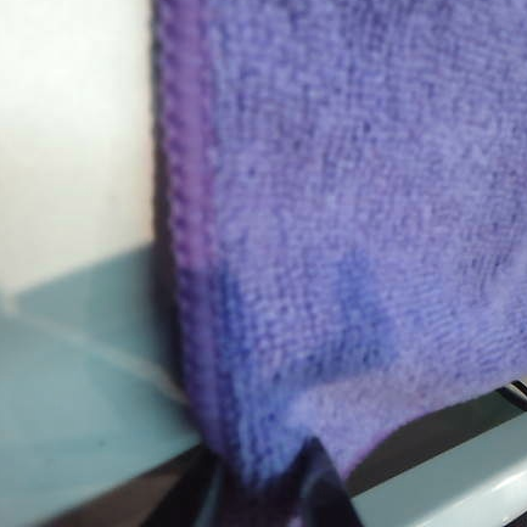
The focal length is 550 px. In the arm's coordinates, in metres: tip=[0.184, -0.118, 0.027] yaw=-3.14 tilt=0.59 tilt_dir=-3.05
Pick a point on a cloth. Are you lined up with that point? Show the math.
Cloth: pixel (429, 185)
Going straight down, the gripper lands at: (263, 457)
Offset right in the image: about 0.036 m
Offset up in the image: about 0.041 m
Image right, in the arm's axes = (cos(yaw), sin(yaw)) = (cos(-3.14), sin(-3.14)) = (-1.000, -0.002)
Image up, in the arm's axes = (-sin(yaw), cos(yaw)) = (0.002, -1.000)
Move = offset right * image right + offset up * image up = 0.036 * (-1.000, -0.002) + 0.041 * (0.002, -1.000) = (-0.036, -0.041) m
New position = tip + move = (0.184, -0.118) + (-0.036, -0.041) = (0.148, -0.159) m
Distance to move = sqrt((-0.036)^2 + (-0.041)^2) = 0.055 m
Lined up (within 0.02 m)? 0.055 >= 0.02, so no
